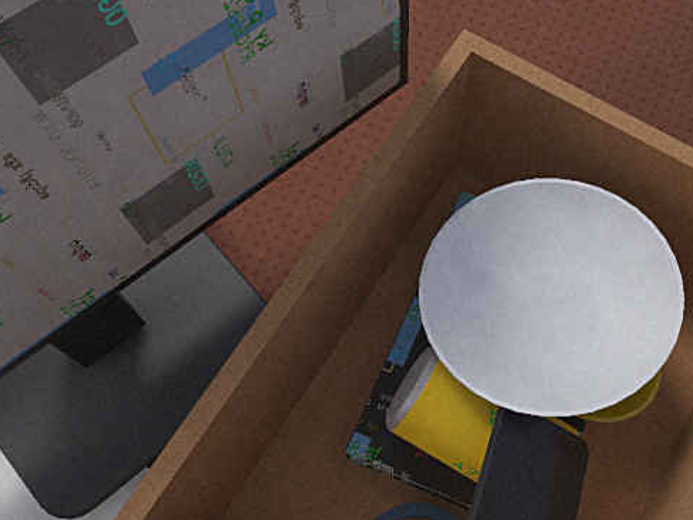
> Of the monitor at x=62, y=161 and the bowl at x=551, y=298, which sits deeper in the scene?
The bowl.
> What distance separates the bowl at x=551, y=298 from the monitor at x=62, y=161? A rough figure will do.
About 32 centimeters.
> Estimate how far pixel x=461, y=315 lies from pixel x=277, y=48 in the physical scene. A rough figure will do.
About 21 centimeters.
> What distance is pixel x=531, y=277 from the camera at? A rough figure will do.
About 57 centimeters.
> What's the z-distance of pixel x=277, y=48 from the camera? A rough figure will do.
About 49 centimeters.
